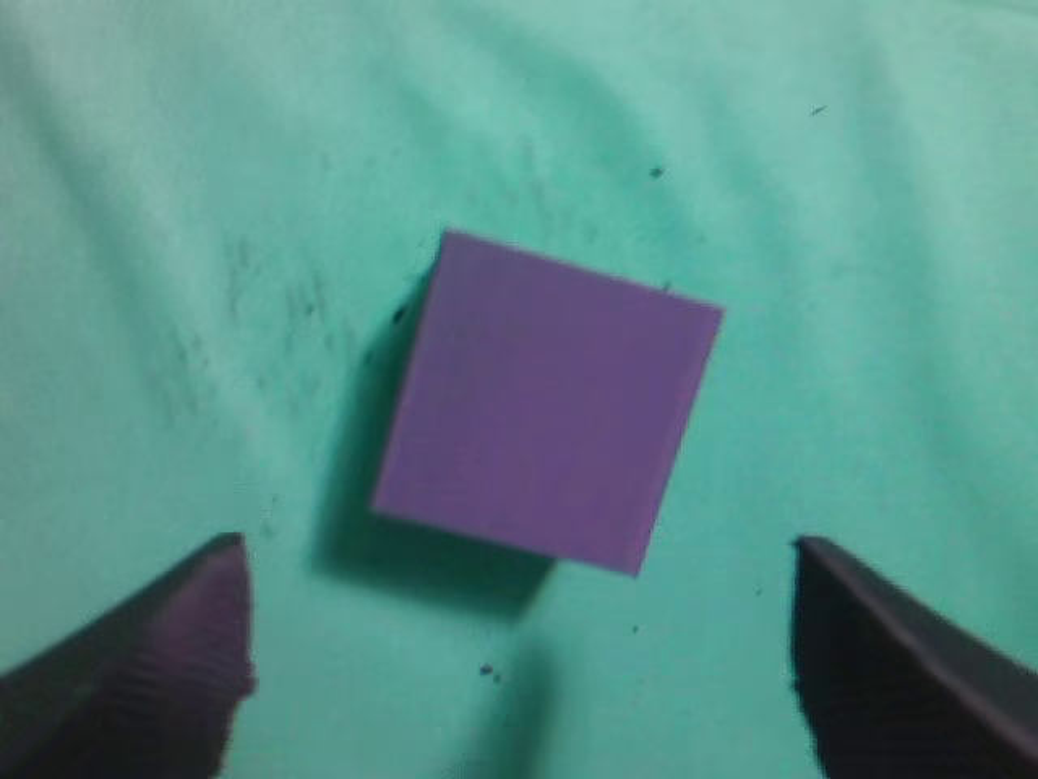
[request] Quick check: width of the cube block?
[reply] About 53 mm
